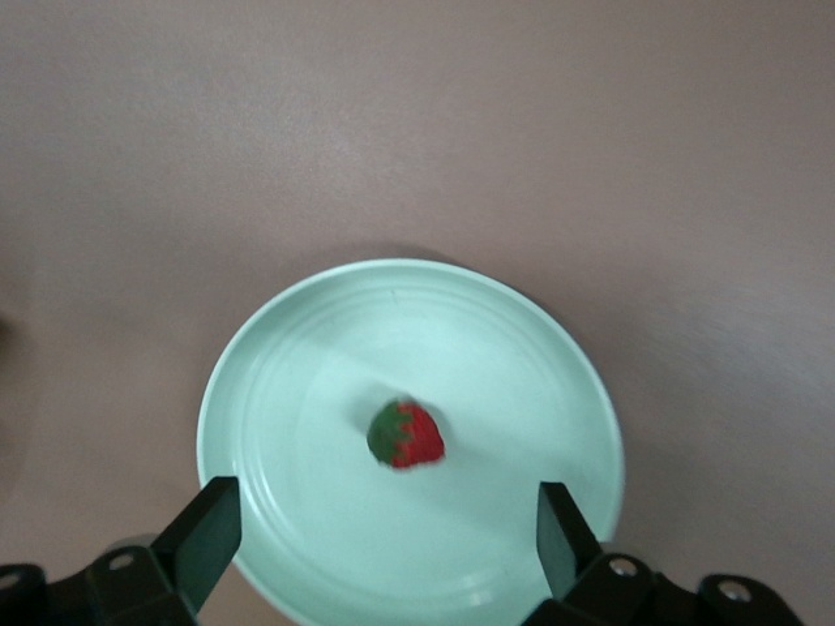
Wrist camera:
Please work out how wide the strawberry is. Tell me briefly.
Probably around 3.2 cm.
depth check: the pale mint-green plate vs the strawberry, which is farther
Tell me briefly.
That would be the pale mint-green plate.
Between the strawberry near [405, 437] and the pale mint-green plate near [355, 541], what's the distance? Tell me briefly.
Looks like 7.7 cm.
